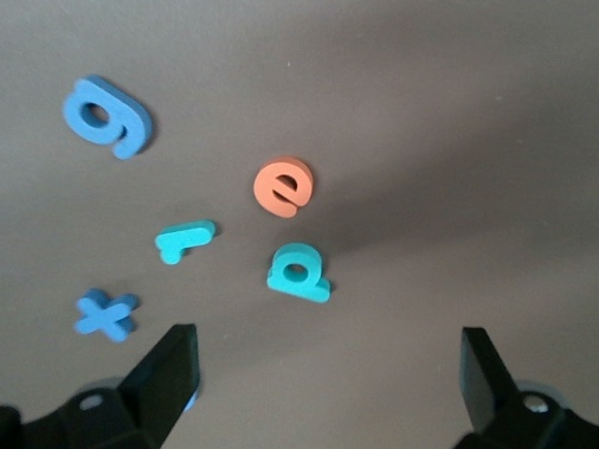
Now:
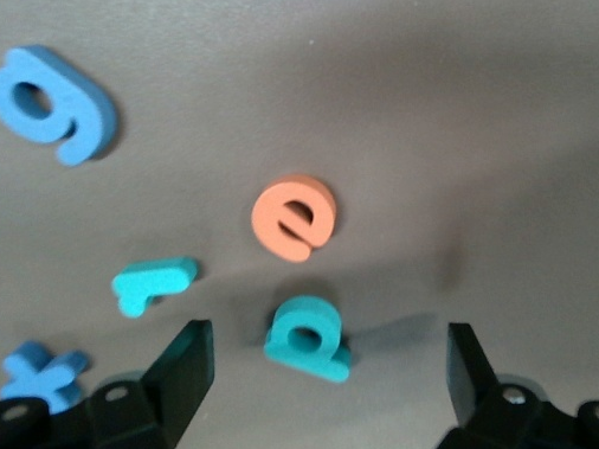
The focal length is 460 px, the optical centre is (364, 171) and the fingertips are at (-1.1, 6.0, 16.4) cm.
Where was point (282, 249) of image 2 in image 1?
[276, 209]
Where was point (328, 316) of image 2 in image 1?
[312, 256]
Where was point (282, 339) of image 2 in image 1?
[279, 273]
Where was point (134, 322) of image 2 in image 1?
[172, 268]
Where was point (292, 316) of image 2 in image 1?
[286, 257]
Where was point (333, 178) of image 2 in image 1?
[310, 156]
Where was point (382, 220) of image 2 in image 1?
[348, 184]
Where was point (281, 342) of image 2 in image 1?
[278, 275]
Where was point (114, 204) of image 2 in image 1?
[153, 184]
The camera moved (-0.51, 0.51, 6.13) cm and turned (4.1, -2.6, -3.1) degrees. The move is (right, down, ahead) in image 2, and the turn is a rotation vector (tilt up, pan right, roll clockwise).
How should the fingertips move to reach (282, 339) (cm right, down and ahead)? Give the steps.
Same point in image 1: (279, 273)
Lens distortion: small
Corrected for the turn = (279, 273) rotated by (-4.1, 2.6, 3.1) degrees = (293, 303)
Disparity in y = 303 - 339 = -36 px
Pixels from centre = 303 - 171 = 132 px
Depth = (focal length * move down - pixels from centre * move ahead) / disparity = (460 * 0.51 - 132 * 6.13) / (-36) = (234.6 - 809.16) / (-36) = -574.56 / (-36) = 16.0 cm
Right of the camera = (x - centre x) * depth / focal length = (282 - 364) * 16.0 / 460 = -2.9 cm
Down from the camera = (y - centre y) * depth / focal length = (339 - 171) * 16.0 / 460 = 5.8 cm
From the fingertips = (right, down, depth) - fingertips = (-2.9, 5.8, 16.0) - (-1.1, 6.0, 16.4) = (-1.8, -0.2, -0.4) cm
Is that point where the fingertips would close? yes
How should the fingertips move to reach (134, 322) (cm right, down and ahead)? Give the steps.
Same point in image 1: (172, 268)
Lens distortion: small
Corrected for the turn = (172, 268) rotated by (-4.1, 2.6, 3.1) degrees = (187, 291)
Disparity in x = 187 - 134 = 53 px
Pixels from centre = 187 - 364 = -177 px
Depth = (focal length * move right - pixels from centre * move ahead) / disparity = (460 * (-0.51) - (-177) * 6.13) / 53 = (-234.6 - (-1085.01)) / 53 = 850.41 / 53 = 16.0 cm
Right of the camera = (x - centre x) * depth / focal length = (134 - 364) * 16.0 / 460 = -8.0 cm
Down from the camera = (y - centre y) * depth / focal length = (322 - 171) * 16.0 / 460 = 5.3 cm
From the fingertips = (right, down, depth) - fingertips = (-8.0, 5.3, 16.0) - (-1.1, 6.0, 16.4) = (-6.9, -0.7, -0.4) cm
Is that point where the fingertips would close? no
